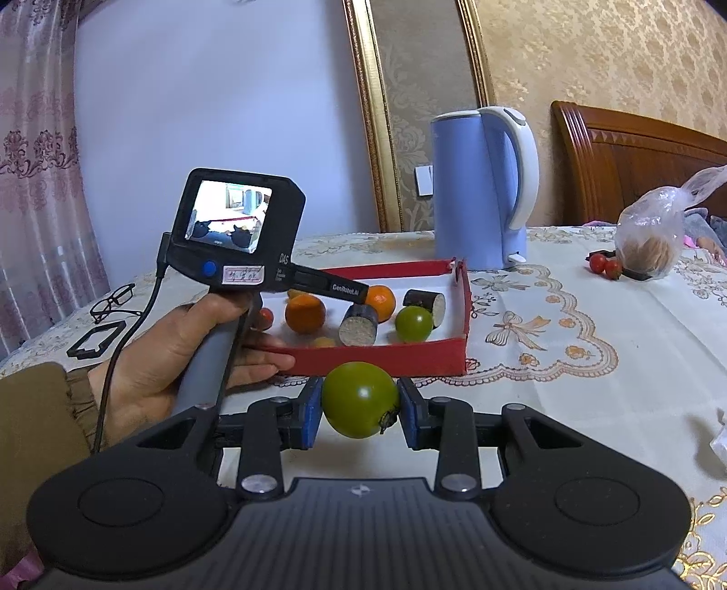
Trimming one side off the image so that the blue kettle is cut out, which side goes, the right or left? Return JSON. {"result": "right"}
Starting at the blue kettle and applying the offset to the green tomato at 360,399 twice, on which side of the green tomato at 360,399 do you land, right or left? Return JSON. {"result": "left"}
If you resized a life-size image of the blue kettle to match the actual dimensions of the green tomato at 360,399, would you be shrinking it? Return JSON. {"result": "yes"}
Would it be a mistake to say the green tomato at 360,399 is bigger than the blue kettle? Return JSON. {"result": "yes"}
